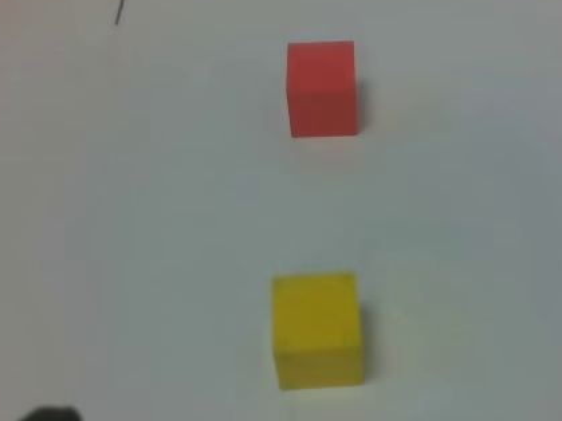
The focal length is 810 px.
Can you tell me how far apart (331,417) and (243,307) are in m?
0.08

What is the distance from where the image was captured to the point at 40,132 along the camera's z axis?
52.4cm

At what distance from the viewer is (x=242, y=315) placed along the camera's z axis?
42.3cm

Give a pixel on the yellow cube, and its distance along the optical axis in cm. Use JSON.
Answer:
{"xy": [318, 329], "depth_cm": 37.1}

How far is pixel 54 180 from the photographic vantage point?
0.50m

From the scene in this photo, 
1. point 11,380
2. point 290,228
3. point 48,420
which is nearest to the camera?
point 48,420

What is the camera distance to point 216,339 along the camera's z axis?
415 millimetres

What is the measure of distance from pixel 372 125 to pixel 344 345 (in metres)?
0.18

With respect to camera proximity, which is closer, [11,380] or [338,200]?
[11,380]

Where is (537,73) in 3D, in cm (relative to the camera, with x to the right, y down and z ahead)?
(16.4, -8.8, 52.2)

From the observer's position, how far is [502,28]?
0.55 m

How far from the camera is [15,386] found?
407 mm

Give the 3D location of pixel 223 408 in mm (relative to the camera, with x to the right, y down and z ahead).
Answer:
(-28, 95, 390)

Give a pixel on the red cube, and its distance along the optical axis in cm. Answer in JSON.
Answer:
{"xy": [322, 87], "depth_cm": 46.8}

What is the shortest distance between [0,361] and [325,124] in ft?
0.73

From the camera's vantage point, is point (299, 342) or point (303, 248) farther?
point (303, 248)

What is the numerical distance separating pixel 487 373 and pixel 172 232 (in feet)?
0.62

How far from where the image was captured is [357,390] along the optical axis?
0.39 metres

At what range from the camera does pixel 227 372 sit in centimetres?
40.2
